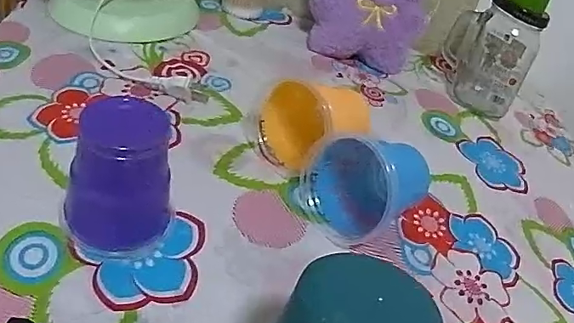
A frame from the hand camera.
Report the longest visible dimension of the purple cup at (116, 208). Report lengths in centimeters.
9.7 cm
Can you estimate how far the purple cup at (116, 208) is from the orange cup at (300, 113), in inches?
7.3 in
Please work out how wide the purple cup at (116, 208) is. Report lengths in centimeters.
6.0 cm
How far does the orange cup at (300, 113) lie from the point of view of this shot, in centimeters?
41.7 cm
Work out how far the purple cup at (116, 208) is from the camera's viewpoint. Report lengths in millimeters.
301 mm
